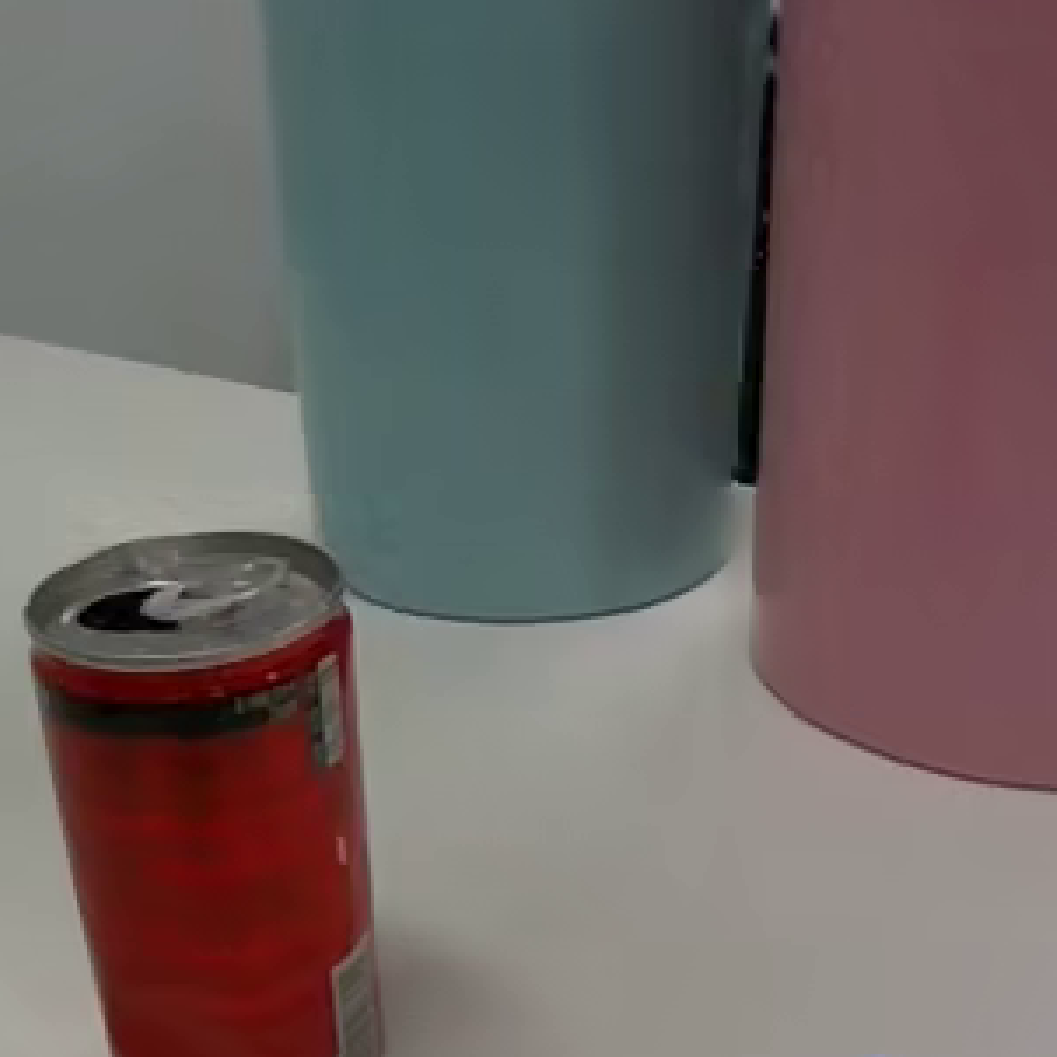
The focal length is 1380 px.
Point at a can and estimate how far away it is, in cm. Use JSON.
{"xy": [204, 743], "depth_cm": 20.6}
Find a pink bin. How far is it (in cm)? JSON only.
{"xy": [974, 449], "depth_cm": 31.0}
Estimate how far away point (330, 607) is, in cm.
21.4
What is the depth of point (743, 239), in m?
0.421
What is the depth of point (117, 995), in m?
0.240
